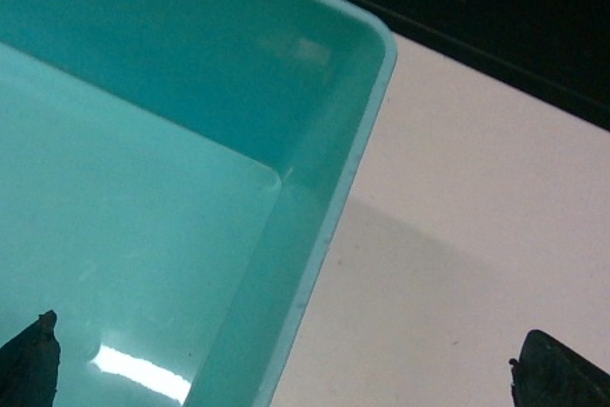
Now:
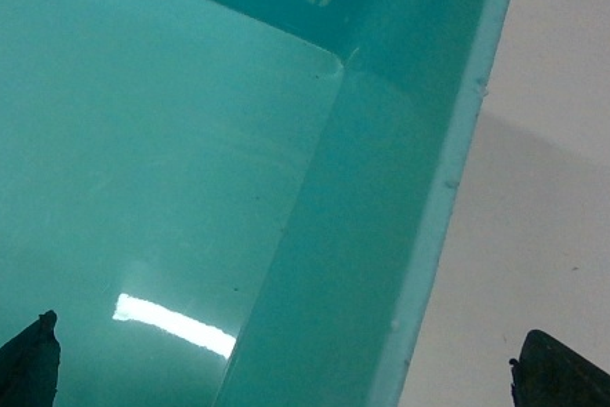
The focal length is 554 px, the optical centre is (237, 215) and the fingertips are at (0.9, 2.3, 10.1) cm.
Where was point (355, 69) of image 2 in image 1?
[289, 183]
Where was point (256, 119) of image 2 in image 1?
[212, 222]
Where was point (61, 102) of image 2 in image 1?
[61, 206]
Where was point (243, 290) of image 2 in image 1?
[195, 355]
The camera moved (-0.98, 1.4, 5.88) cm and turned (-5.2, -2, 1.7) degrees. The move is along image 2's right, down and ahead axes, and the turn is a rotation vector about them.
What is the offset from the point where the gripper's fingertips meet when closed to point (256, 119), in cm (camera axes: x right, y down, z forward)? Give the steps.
Same point in image 1: (212, 222)
Lens distortion: small
With the camera's turn undone = (212, 222) rotated by (5.2, 2, -1.7) degrees = (231, 172)
Shift in y = 172 - 119 = 53 px
Pixels from centre = 172 - 215 = -43 px
Depth = (focal length × move down - pixels from centre × move ahead) / shift = (554 × 1.4 - (-43) × 5.88) / 53 = (775.6 - (-252.84)) / 53 = 1028.44 / 53 = 19.4 cm
Right of the camera = (x - centre x) × depth / focal length = (256 - 237) × 19.4 / 554 = 0.7 cm
Down from the camera = (y - centre y) × depth / focal length = (119 - 215) × 19.4 / 554 = -3.4 cm
Offset = (right, down, depth) - fingertips = (0.7, -3.4, 19.4) - (0.9, 2.3, 10.1) = (-0.2, -5.7, 9.3) cm
Would closing now pinch that exact spot? no
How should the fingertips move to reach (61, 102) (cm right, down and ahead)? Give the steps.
Same point in image 1: (61, 206)
Lens distortion: small
With the camera's turn undone = (61, 206) rotated by (5.2, 2, -1.7) degrees = (80, 161)
Shift in y = 161 - 102 = 59 px
Pixels from centre = 161 - 215 = -54 px
Depth = (focal length × move down - pixels from centre × move ahead) / shift = (554 × 1.4 - (-54) × 5.88) / 59 = (775.6 - (-317.52)) / 59 = 1093.12 / 59 = 18.5 cm
Right of the camera = (x - centre x) × depth / focal length = (61 - 237) × 18.5 / 554 = -5.9 cm
Down from the camera = (y - centre y) × depth / focal length = (102 - 215) × 18.5 / 554 = -3.8 cm
Offset = (right, down, depth) - fingertips = (-5.9, -3.8, 18.5) - (0.9, 2.3, 10.1) = (-6.8, -6.1, 8.4) cm
Would closing now pinch that exact spot? no
